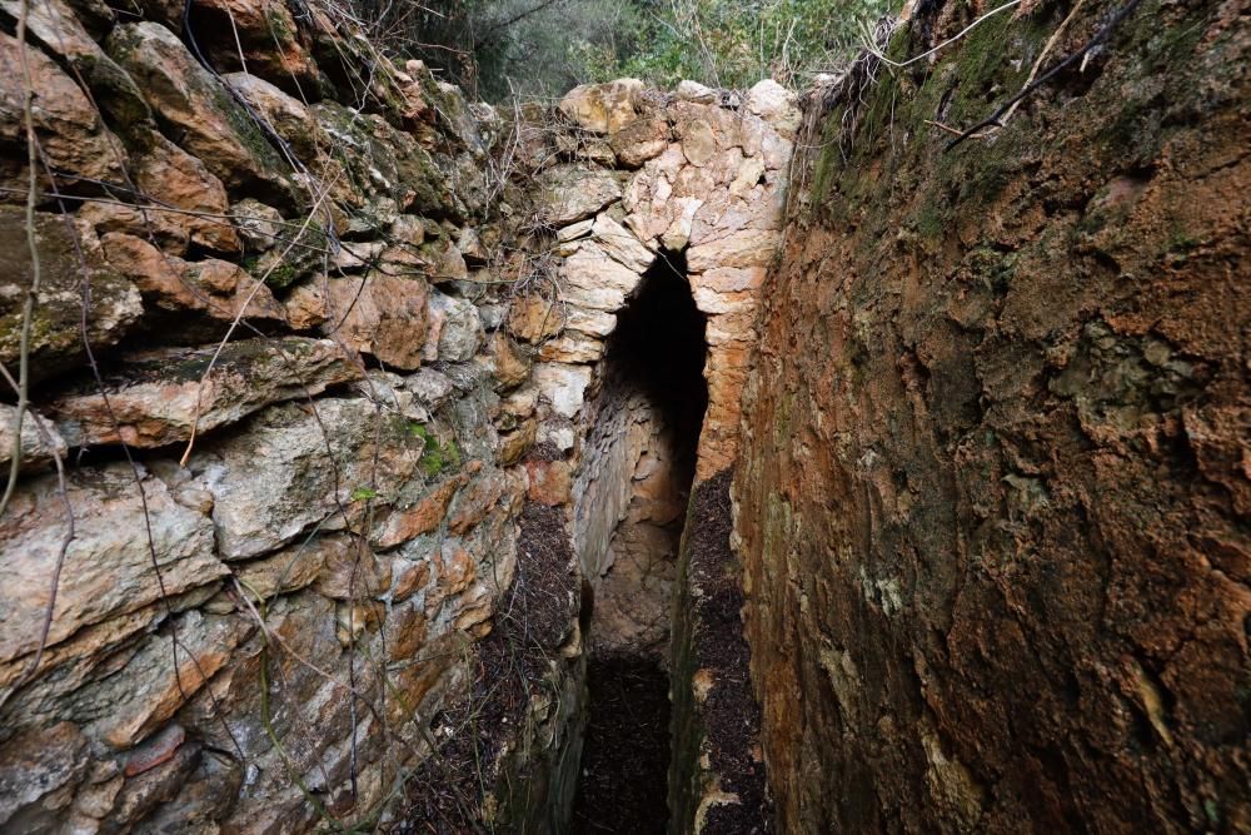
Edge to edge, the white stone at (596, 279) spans 0.25 metres.
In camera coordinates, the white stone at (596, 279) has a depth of 1.83 metres.
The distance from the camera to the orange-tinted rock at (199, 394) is 0.88 metres.
